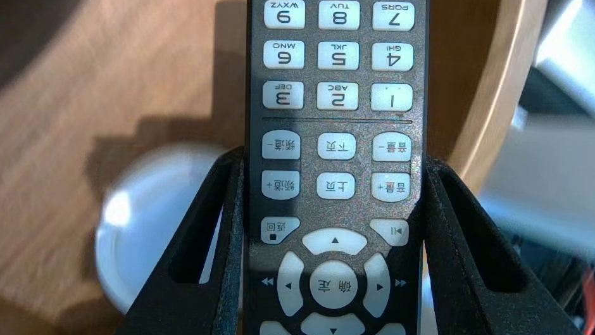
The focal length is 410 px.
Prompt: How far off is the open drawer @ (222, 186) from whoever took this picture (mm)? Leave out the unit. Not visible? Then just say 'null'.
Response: null

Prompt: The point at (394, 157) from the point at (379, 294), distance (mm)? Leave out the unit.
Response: 29

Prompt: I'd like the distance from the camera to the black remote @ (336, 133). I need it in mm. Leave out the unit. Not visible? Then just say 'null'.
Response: 86

